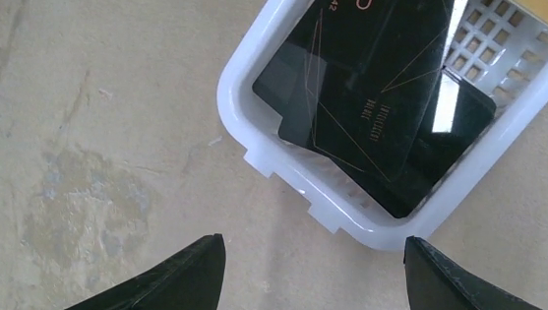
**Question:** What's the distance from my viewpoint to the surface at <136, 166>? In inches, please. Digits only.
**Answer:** 9.7

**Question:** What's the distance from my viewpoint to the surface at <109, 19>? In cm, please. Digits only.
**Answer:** 25.2

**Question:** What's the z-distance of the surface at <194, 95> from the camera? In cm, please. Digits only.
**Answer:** 23.3

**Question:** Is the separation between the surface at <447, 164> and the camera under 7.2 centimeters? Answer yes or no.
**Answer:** No

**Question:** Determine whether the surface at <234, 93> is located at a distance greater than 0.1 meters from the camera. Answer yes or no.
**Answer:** Yes

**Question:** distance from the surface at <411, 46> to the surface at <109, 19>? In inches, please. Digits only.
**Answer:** 6.8

